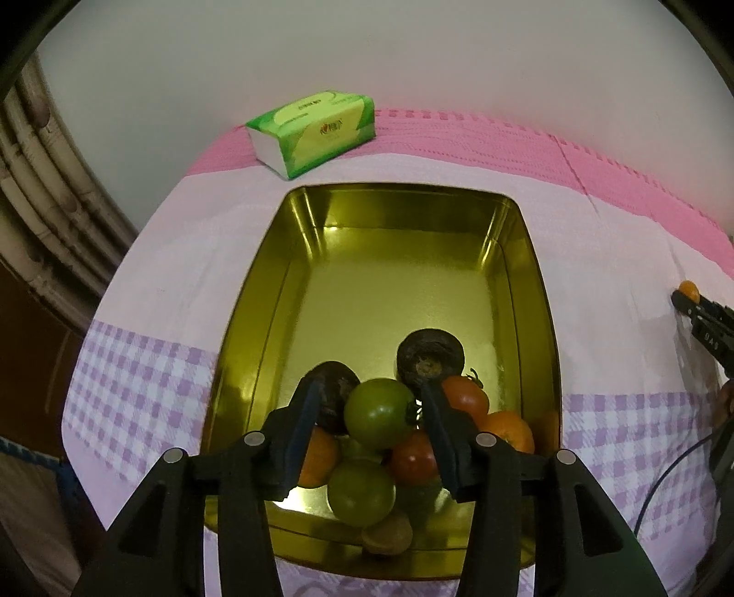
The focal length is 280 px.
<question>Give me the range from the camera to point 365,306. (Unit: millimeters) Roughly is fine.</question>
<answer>197 millimeters</answer>
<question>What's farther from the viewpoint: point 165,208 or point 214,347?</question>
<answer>point 165,208</answer>
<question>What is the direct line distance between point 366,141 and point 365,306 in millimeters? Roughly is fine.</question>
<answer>243 millimeters</answer>
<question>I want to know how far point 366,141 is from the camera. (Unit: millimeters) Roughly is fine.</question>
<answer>315 millimeters</answer>
